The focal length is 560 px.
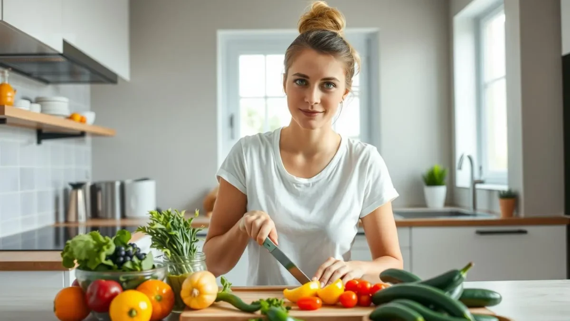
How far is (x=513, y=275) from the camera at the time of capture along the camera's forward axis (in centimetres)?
279

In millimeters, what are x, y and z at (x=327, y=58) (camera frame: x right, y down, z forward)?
(115, -279, 1526)

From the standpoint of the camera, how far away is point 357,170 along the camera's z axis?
164 cm

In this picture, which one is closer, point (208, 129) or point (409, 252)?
point (409, 252)

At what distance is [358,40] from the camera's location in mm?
3711

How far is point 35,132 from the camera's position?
2803 millimetres

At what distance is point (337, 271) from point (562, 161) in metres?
1.95

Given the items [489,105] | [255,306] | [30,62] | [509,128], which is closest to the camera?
[255,306]

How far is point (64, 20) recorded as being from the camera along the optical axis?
2365 mm

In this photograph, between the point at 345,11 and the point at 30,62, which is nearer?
the point at 30,62

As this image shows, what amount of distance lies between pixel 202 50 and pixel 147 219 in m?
1.13

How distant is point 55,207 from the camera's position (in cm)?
305

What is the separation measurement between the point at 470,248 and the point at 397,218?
1.31 ft

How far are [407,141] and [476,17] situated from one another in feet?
2.92

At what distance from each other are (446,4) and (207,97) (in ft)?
5.40

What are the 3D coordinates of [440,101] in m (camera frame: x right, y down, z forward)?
(1.00, -0.38, 3.59)

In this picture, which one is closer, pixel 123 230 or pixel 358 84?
pixel 123 230

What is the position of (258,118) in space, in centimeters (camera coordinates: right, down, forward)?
(-18, -28, 369)

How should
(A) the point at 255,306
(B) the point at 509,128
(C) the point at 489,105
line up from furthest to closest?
(C) the point at 489,105 → (B) the point at 509,128 → (A) the point at 255,306

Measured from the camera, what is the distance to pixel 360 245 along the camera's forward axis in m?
2.92

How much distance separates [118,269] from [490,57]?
9.75ft

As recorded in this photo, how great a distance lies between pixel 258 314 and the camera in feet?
3.35

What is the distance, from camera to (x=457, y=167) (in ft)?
11.4
